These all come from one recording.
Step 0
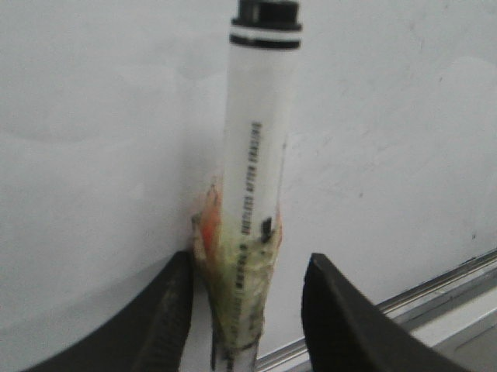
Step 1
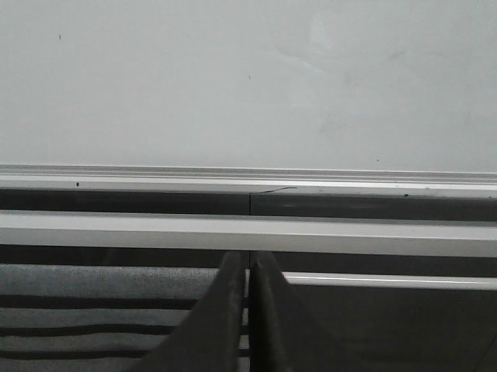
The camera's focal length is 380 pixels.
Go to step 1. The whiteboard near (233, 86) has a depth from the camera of 21.9 cm.
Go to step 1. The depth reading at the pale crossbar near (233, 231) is 27.5 cm.
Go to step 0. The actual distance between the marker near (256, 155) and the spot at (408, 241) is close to 11.2 cm.
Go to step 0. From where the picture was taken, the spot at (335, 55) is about 10.8 cm away.
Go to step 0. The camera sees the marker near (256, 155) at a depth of 8.6 cm.
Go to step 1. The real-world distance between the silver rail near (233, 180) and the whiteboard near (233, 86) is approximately 6.6 cm.
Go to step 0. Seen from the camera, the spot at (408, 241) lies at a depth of 16.8 cm.
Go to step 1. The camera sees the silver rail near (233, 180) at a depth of 25.5 cm.
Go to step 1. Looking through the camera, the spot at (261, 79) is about 21.6 cm away.
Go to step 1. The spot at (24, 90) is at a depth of 22.8 cm.
